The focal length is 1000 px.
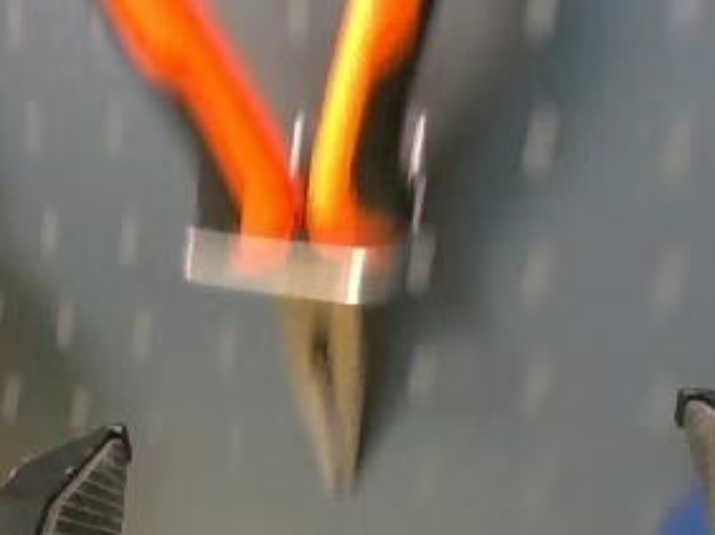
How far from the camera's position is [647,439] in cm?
20.9

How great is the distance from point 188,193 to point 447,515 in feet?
0.315

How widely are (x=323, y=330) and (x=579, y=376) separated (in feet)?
0.182

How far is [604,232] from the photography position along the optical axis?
0.659 ft

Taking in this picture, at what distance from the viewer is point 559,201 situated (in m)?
0.202

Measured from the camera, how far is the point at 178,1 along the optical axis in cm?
17.7

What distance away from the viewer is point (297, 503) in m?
0.244

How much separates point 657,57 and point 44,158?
0.142 metres

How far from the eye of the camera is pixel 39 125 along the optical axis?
0.241 meters

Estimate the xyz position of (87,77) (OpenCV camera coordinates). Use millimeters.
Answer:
(-62, -43, 233)

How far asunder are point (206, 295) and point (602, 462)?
0.099 meters

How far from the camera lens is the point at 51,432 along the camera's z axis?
0.872ft

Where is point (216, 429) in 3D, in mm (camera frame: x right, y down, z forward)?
(-35, 41, 246)

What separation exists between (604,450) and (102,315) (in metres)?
0.126

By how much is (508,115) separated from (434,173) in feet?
0.063

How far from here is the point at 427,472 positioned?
0.754ft

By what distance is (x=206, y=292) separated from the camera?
23.8 cm

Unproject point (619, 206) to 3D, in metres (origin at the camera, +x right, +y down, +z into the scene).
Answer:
(0.052, -0.012, 0.198)
